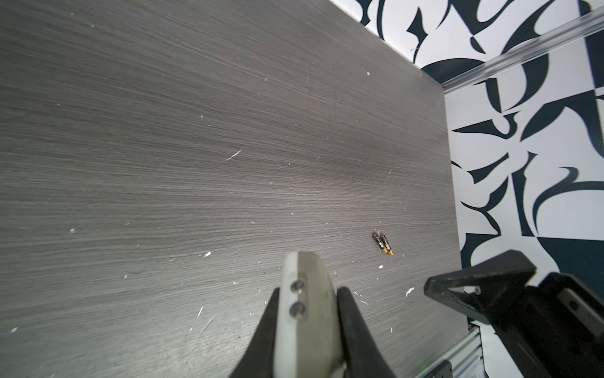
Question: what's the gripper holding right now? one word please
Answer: nothing

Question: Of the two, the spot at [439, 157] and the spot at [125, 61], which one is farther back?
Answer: spot at [439, 157]

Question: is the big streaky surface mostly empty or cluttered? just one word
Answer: empty

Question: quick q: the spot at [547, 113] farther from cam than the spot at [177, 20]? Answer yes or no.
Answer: yes

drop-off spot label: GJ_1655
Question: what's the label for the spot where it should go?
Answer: the drop-off spot label is GJ_1655.

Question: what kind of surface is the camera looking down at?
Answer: it's a grey-brown surface with a streaky wood-grain look and some pale specks on it.

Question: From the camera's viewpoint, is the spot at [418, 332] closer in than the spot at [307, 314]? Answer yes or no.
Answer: no

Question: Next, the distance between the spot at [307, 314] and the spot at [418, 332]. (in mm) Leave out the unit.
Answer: 537

